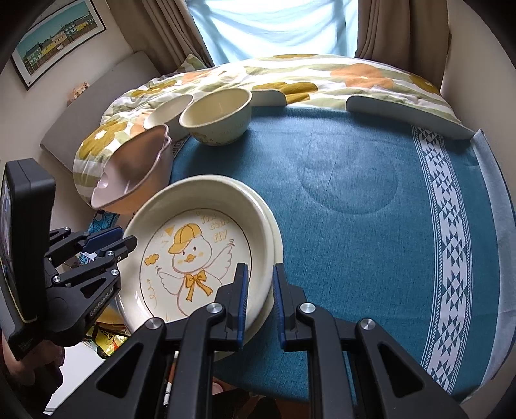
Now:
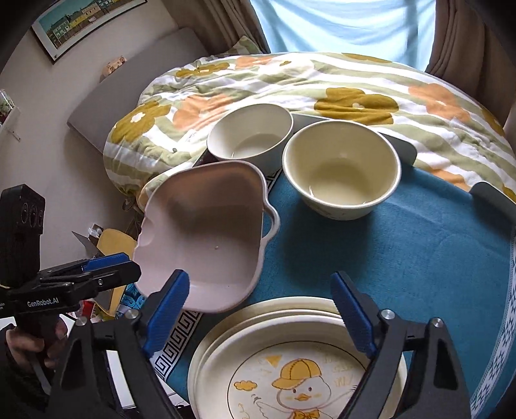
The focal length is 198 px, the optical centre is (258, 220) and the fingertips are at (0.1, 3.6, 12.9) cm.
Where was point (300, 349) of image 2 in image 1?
[186, 217]
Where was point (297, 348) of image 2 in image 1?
[185, 217]
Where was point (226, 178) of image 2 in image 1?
[152, 138]
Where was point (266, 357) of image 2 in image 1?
[165, 230]
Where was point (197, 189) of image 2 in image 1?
[136, 151]
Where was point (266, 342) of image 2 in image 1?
[164, 216]
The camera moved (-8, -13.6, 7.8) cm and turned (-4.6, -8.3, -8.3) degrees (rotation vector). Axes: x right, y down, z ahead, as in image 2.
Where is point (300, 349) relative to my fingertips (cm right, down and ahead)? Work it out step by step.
Match in image 1: (186, 217)
Lens distortion: too large to triangulate
Depth ~ 13.6 cm
Right of the camera ~ 3.5 cm
Down from the camera ~ 10.7 cm
From the fingertips = (right, down, depth) - fingertips = (3.5, 10.7, 13.6) - (0.1, 3.6, 12.9) = (3.4, 7.1, 0.7) cm
Would the fingertips close on that exact spot? no
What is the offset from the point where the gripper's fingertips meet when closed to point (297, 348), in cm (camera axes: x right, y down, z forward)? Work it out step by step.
Match in image 1: (185, 217)
Lens distortion: too large to triangulate
Depth ~ 13.6 cm
Right of the camera ~ 3.2 cm
Down from the camera ~ 10.6 cm
From the fingertips = (right, down, depth) - fingertips = (3.2, 10.6, 13.6) - (0.1, 3.6, 12.9) = (3.1, 7.0, 0.7) cm
Would the fingertips close on that exact spot? no
